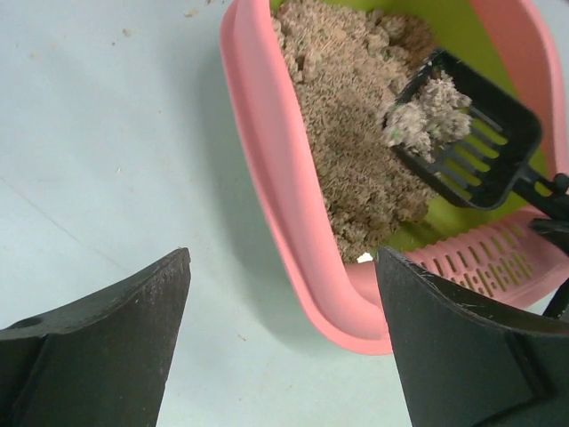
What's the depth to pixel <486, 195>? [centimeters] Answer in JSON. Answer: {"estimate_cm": 27.1}
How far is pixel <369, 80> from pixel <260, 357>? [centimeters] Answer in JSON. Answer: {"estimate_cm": 30.9}
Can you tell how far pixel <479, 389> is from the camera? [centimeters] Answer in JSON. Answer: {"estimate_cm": 7.1}
